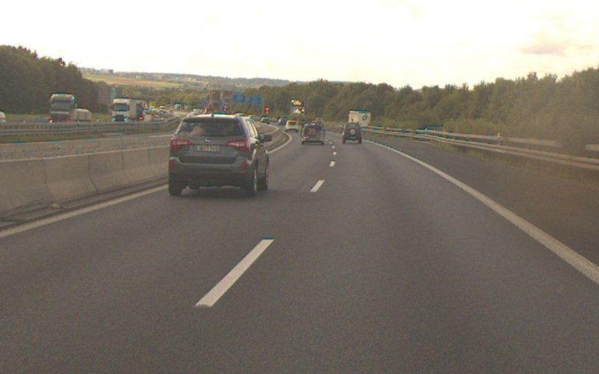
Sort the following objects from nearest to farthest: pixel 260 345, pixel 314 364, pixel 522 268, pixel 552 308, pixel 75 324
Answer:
pixel 314 364, pixel 260 345, pixel 75 324, pixel 552 308, pixel 522 268

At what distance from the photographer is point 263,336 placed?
880 centimetres

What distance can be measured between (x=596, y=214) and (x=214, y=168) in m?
7.48

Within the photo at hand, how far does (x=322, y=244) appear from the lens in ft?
51.6

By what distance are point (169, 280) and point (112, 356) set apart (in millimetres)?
4099

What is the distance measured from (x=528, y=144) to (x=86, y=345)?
145 feet

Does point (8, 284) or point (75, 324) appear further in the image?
point (8, 284)

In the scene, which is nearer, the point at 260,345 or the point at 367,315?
the point at 260,345

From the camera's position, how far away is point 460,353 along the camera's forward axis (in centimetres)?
821

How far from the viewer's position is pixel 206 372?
24.8 feet

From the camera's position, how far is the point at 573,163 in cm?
3782

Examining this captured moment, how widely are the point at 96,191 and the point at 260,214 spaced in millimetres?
6155

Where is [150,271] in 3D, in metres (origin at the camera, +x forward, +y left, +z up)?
(12.87, 1.58, -0.85)

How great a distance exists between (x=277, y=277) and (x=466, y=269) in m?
2.15

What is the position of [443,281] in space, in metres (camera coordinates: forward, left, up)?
(11.89, -1.46, -0.91)

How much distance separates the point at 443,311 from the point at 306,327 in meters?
1.44

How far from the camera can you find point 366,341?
8649 millimetres

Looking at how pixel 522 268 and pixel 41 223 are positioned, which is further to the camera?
pixel 41 223

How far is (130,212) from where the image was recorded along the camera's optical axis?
2107 cm

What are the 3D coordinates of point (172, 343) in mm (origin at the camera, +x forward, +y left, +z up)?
(8613, 896, -1065)

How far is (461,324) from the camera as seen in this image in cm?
933

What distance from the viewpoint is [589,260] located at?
45.3 feet

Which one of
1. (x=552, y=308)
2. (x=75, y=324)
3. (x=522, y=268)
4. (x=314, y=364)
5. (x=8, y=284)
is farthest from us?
(x=522, y=268)
